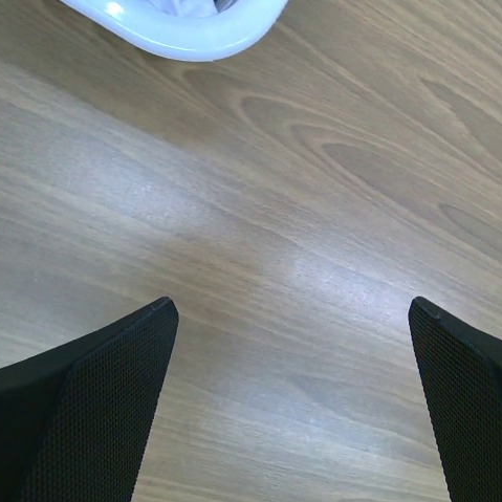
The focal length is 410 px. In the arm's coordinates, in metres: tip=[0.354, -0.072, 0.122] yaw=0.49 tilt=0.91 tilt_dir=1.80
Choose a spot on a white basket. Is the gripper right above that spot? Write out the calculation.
White basket: at (215, 37)
Going straight down, the gripper lands at: (241, 286)
Gap right in the image: about -0.028 m
Gap up in the image: about 0.093 m
Image right, in the arm's axes = (cos(yaw), sin(yaw)) = (cos(0.49), sin(0.49)) = (0.882, 0.471)
Image up, in the arm's axes = (-sin(yaw), cos(yaw)) = (-0.471, 0.882)
Move = gap right * image right + gap up * image up = -0.028 * (0.882, 0.471) + 0.093 * (-0.471, 0.882) = (-0.068, 0.069) m
Goal = tip + move = (0.354, -0.072) + (-0.068, 0.069) = (0.286, -0.003) m
Distance to move = sqrt((-0.068)^2 + 0.069^2) = 0.097 m
Lined up (within 0.02 m)? 0.097 >= 0.02, so no
